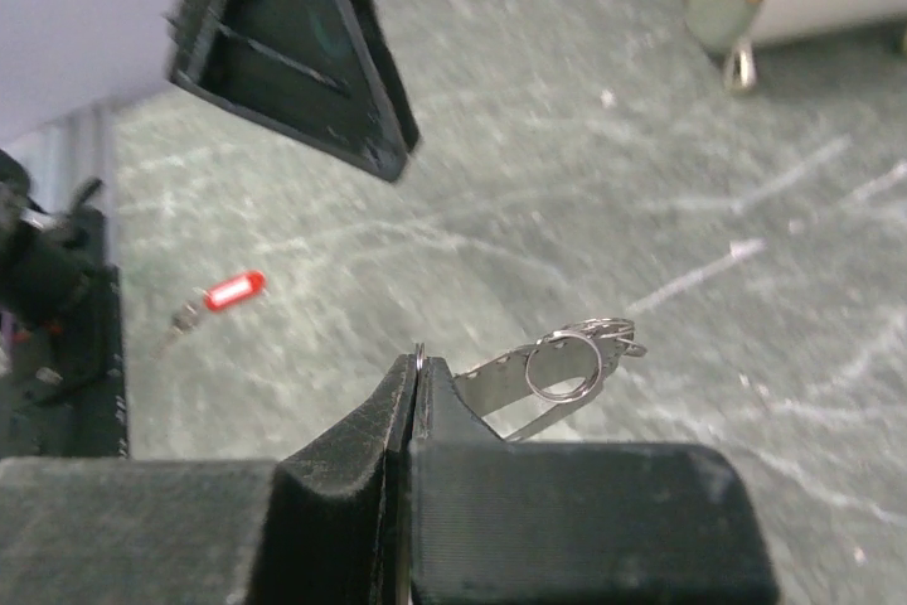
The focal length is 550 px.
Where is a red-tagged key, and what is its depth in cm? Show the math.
Location: (243, 286)
Opposite edges: (204, 304), (264, 277)
Size in the image = √((264 - 204)² + (304 - 277)²) = 66 px
Real size ≈ 5.0 cm
Depth = focal length × real size / size in the image = 550 × 5.0 / 66 = 41.7 cm
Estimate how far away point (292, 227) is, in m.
0.447
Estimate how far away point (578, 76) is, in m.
0.474
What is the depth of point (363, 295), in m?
0.393
